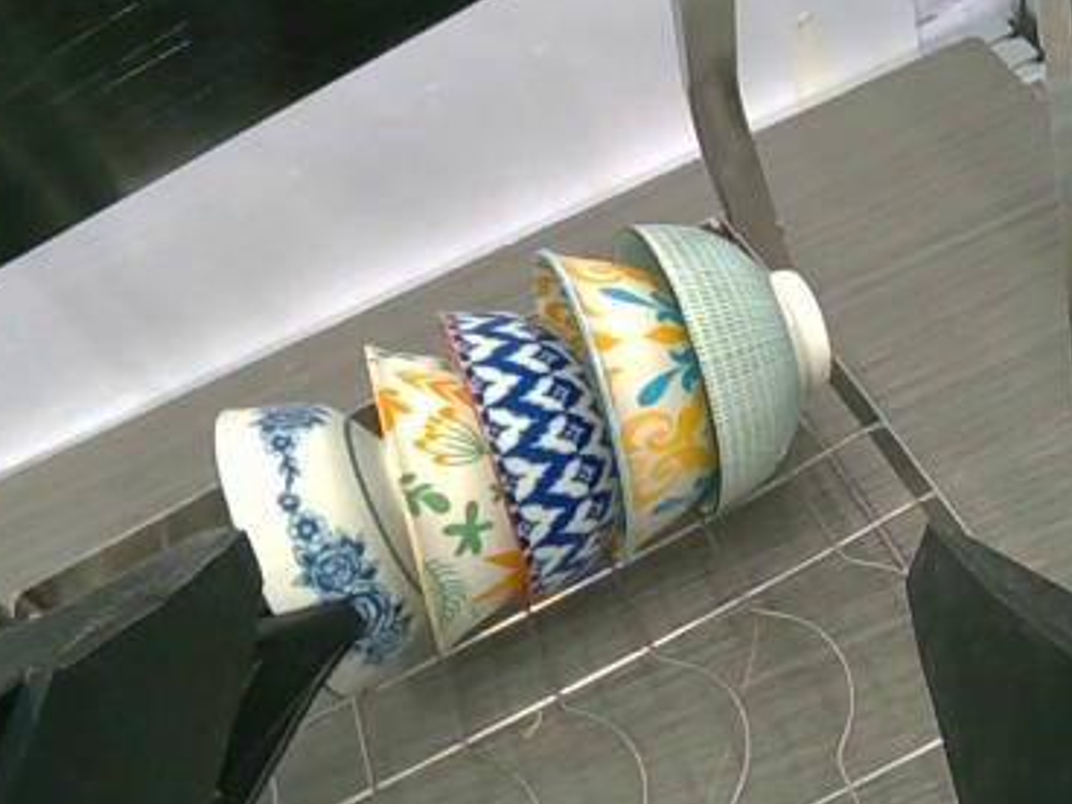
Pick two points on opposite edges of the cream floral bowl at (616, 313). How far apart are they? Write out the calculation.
True size ≈ 9.4 cm
Edge pixels: (590, 259), (677, 515)
Apparent size = √((677 - 590)² + (515 - 259)²) = 270 px
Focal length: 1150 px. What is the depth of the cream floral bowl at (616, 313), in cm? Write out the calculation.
Depth = focal length · true size / apparent size = 1150 · 9.4 / 270 = 40.0 cm
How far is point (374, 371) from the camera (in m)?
0.401
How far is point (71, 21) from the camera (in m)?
0.117
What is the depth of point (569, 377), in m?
0.388
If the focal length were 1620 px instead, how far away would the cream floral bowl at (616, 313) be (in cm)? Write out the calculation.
Depth = focal length · true size / apparent size = 1620 · 9.4 / 270 = 56.4 cm
